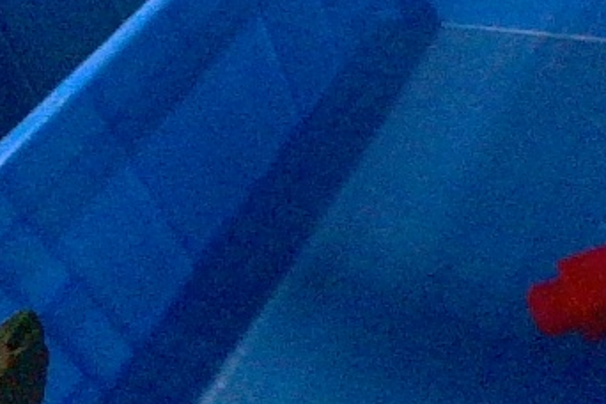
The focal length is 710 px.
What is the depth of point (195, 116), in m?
0.439
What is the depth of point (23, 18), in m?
0.615
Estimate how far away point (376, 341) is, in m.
0.394
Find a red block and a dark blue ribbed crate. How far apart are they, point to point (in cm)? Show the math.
Red block: pixel (594, 289), depth ~ 34.7 cm
Dark blue ribbed crate: pixel (149, 202), depth ~ 40.9 cm
Gap in the image plane ~ 23.2 cm
Depth gap = 40.9 - 34.7 = 6.2 cm
Distance = sqrt(gap in the image plane**2 + depth gap**2) = sqrt(23.2**2 + 6.2**2) = 24.0 cm
